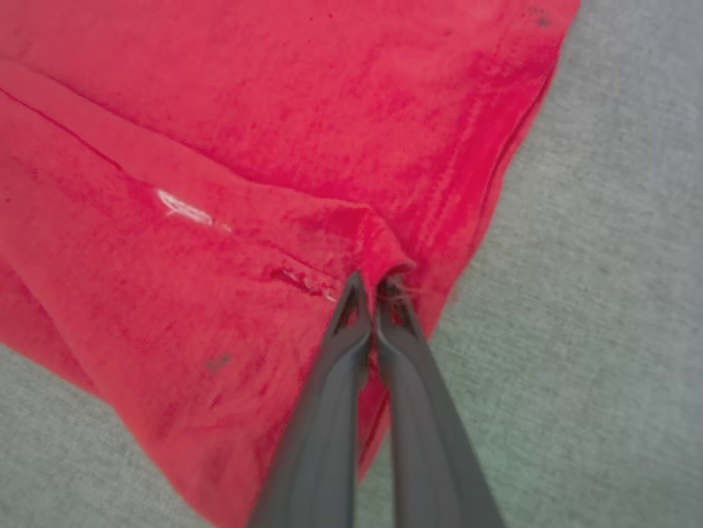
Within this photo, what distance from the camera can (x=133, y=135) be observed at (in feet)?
0.386

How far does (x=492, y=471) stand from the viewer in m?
0.100

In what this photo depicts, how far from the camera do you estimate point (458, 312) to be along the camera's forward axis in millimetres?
106

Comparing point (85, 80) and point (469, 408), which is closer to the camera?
point (469, 408)

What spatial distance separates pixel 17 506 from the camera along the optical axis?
0.108 metres

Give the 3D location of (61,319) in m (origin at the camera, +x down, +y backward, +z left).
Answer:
(0.017, -0.110, 0.087)

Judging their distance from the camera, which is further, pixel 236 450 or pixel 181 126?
pixel 181 126

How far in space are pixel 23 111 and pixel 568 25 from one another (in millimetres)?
189

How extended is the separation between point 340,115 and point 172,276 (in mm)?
73

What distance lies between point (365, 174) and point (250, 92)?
4.9 cm

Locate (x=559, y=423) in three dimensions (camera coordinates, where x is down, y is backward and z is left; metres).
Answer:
(0.046, -0.101, -0.060)

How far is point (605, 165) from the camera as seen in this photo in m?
0.113

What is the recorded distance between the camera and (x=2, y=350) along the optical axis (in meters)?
0.115

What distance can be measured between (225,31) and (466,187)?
0.099m

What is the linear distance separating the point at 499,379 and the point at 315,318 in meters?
0.057

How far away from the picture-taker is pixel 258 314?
107mm

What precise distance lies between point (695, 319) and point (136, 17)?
214 mm

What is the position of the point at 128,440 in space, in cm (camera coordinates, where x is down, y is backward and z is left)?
(5.2, -10.8, 6.6)

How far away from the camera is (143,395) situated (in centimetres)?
10.5

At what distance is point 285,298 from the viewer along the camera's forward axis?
10.7 centimetres

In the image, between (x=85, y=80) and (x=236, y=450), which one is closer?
(x=236, y=450)
